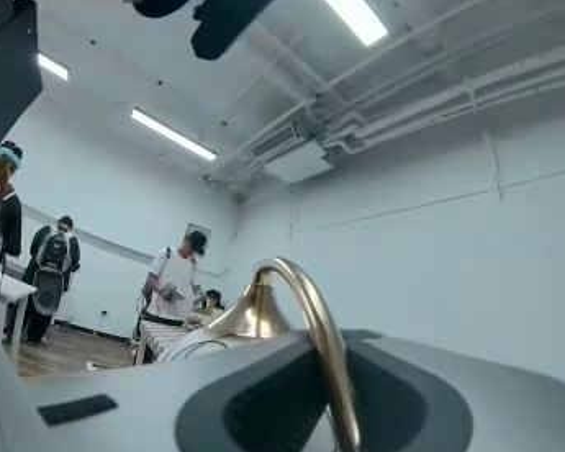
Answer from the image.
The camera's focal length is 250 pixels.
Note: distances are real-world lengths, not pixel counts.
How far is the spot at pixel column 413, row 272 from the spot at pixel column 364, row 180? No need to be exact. roughly 1.1 m
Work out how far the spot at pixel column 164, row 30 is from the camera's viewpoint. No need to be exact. roughly 2.0 m
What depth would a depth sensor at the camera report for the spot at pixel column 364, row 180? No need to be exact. roughly 2.5 m
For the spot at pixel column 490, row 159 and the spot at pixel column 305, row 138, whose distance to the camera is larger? the spot at pixel column 305, row 138
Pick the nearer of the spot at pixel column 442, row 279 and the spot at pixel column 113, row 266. the spot at pixel column 442, row 279
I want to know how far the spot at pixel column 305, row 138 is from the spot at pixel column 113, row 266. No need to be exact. roughly 3.1 m
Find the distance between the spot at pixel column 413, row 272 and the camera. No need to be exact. roughly 1.7 m
